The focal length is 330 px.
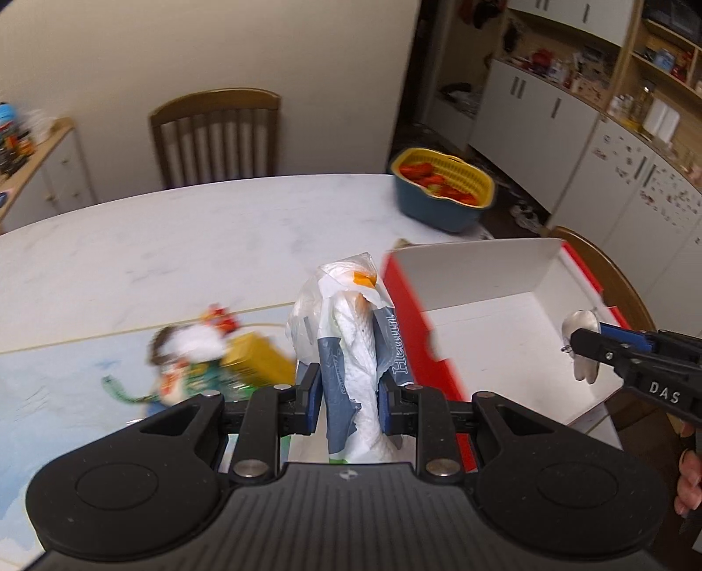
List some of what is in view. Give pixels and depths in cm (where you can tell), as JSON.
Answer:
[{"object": "red-and-white box", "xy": [496, 281], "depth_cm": 41.6}, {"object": "charm", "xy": [582, 325], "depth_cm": 19.0}, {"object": "yellow box", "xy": [258, 358], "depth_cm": 27.4}, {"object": "light blue mat", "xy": [65, 387]}]

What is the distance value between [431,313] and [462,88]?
2979mm

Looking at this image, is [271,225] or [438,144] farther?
[438,144]

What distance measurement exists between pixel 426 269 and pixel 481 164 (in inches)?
98.74

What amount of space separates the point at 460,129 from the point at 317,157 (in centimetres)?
183.0

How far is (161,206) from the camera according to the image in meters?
0.494

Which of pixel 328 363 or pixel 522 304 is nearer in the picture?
pixel 328 363

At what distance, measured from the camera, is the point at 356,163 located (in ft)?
4.576

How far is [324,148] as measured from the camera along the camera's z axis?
1284 millimetres

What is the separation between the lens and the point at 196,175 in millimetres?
1087

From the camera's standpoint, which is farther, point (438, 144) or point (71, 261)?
point (438, 144)

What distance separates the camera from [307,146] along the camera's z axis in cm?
125.0

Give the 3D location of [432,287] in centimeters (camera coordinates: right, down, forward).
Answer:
(10.0, -0.6, 37.9)

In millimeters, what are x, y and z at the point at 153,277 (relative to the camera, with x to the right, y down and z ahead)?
(-266, -21, 394)

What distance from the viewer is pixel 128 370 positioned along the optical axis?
11.95 inches

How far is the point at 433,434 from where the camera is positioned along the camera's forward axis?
7.4 cm

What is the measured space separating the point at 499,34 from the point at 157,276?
2788 millimetres

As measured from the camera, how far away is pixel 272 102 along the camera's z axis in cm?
95.5
